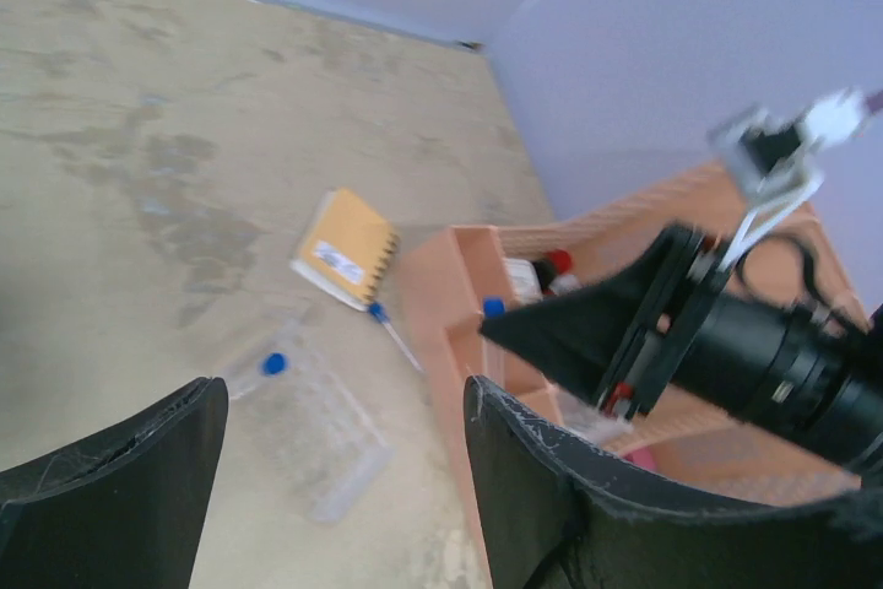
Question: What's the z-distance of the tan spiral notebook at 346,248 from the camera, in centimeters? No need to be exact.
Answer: 50

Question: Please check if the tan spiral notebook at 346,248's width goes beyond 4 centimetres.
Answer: Yes.

